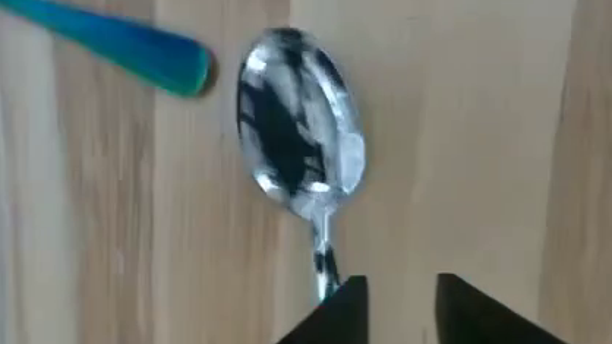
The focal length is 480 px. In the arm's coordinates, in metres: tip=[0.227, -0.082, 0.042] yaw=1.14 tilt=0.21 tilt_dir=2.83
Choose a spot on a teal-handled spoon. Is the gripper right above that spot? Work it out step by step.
Teal-handled spoon: at (299, 131)
Going straight down, the gripper lands at: (397, 246)
Gap right in the picture ≈ -0.030 m
Gap up in the picture ≈ 0.038 m
Picture right, in the arm's axes = (cos(yaw), sin(yaw)) = (cos(1.14), sin(1.14)) = (0.418, 0.909)
Picture up, in the arm's axes = (-sin(yaw), cos(yaw)) = (-0.909, 0.418)
Move = gap right × picture right + gap up × picture up = -0.030 × (0.418, 0.909) + 0.038 × (-0.909, 0.418) = (-0.047, -0.011) m
New position = tip + move = (0.227, -0.082) + (-0.047, -0.011) = (0.180, -0.093) m
Distance to move = √((-0.047)² + (-0.011)²) = 0.048 m
Lined up (within 0.02 m)? 0.048 ≥ 0.02, so no
